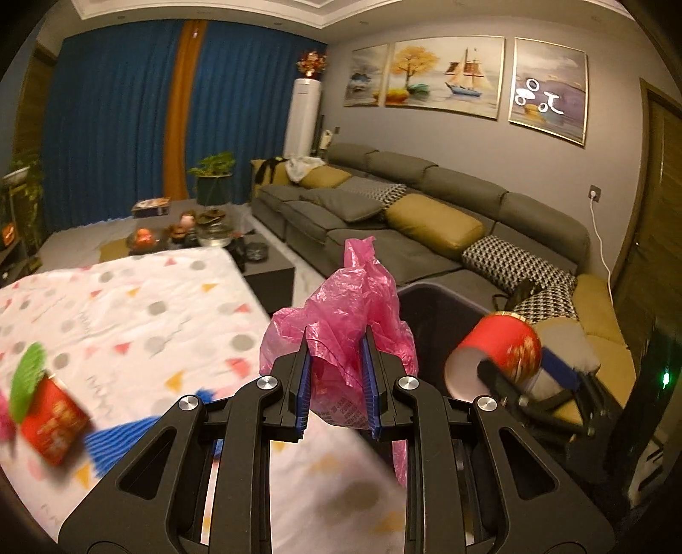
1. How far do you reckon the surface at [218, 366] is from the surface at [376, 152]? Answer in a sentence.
The surface at [218, 366] and the surface at [376, 152] are 239 cm apart.
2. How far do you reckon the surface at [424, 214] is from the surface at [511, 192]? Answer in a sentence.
The surface at [424, 214] and the surface at [511, 192] are 65 cm apart.
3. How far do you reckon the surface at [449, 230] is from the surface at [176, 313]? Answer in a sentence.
The surface at [449, 230] and the surface at [176, 313] are 147 cm apart.
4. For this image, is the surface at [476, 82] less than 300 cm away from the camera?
Yep.
